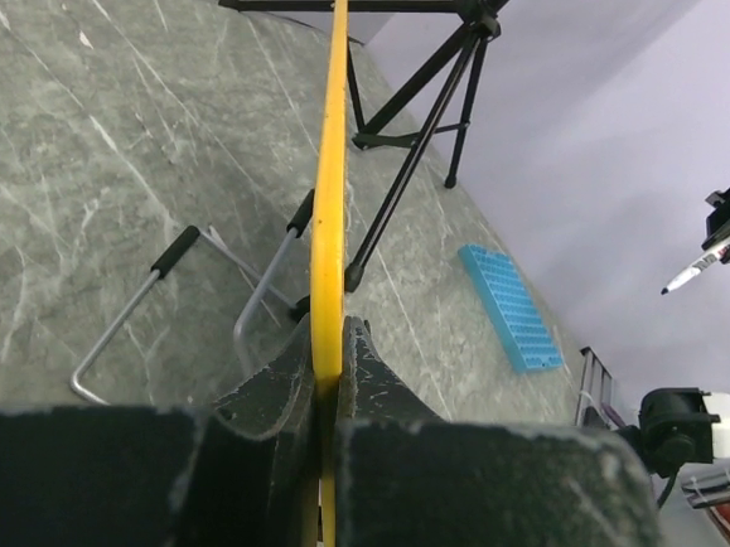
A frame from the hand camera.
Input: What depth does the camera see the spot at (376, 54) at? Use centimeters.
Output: 93.6 cm
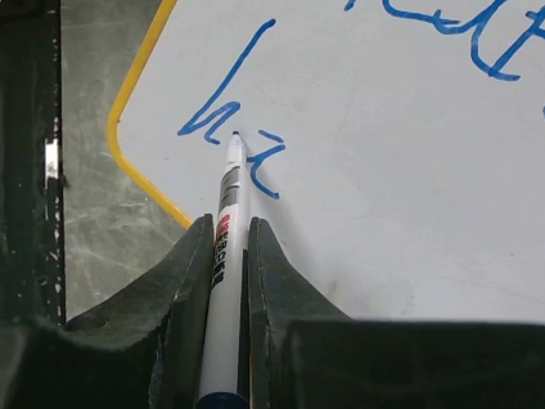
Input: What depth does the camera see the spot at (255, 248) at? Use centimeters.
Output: 12.1 cm
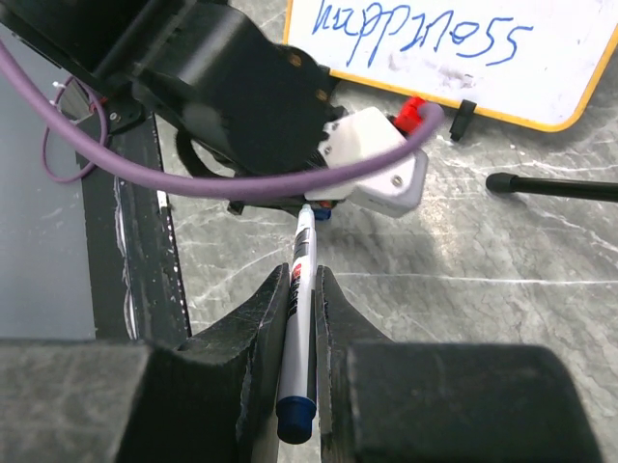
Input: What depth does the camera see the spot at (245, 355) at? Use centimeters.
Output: 6.9 cm
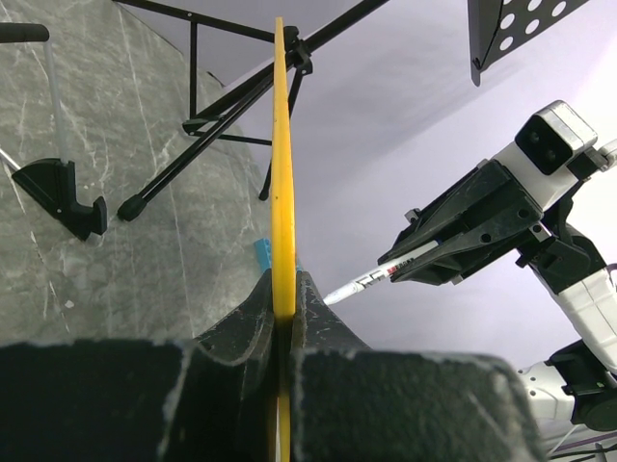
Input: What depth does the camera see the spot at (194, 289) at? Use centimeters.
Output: 43.3 cm
